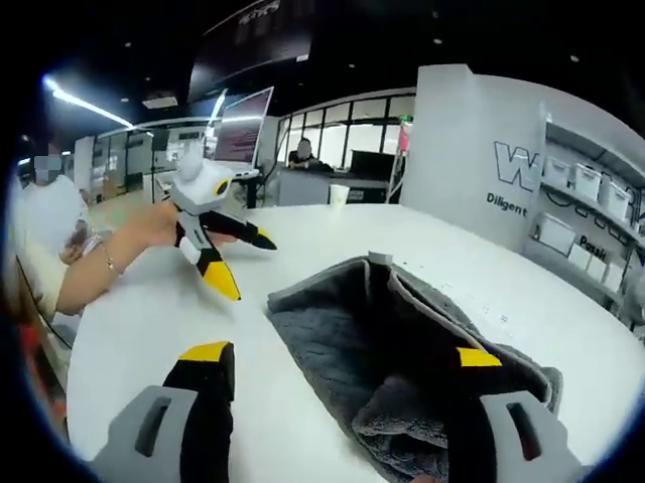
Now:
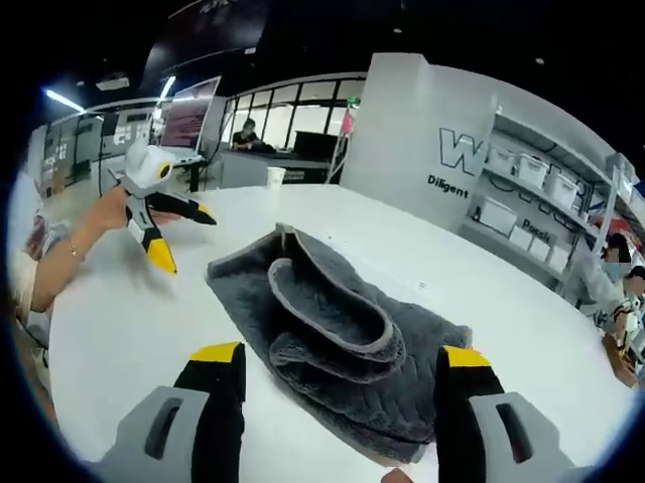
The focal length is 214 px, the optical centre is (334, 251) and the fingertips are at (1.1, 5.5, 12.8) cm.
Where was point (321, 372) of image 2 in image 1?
[423, 444]
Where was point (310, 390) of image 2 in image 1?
[398, 462]
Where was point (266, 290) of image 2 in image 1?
[341, 330]
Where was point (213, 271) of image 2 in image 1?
[274, 304]
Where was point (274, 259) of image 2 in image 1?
[353, 294]
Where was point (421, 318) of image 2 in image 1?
[516, 362]
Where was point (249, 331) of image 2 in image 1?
[321, 383]
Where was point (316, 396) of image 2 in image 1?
[404, 468]
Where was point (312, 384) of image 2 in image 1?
[402, 455]
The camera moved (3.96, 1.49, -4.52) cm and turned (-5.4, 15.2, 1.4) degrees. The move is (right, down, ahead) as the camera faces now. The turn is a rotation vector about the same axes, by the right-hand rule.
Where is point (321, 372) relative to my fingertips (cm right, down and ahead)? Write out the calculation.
Match in image 1: (423, 444)
Lens distortion: too large to triangulate
Depth by eye: about 15.5 cm
Right of the camera: about -1.0 cm
Down from the camera: about 10.0 cm
From the fingertips = (right, down, depth) - fingertips = (-1.0, 10.0, 15.5) - (1.1, 5.5, 12.8) = (-2.1, 4.5, 2.7) cm
Between the fingers? no
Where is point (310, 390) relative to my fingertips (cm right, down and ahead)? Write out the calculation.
Match in image 1: (398, 462)
Lens distortion: too large to triangulate
Depth by eye: about 14.8 cm
Right of the camera: about -1.9 cm
Down from the camera: about 11.5 cm
From the fingertips = (right, down, depth) - fingertips = (-1.9, 11.5, 14.8) - (1.1, 5.5, 12.8) = (-3.0, 6.0, 2.0) cm
Between the fingers? no
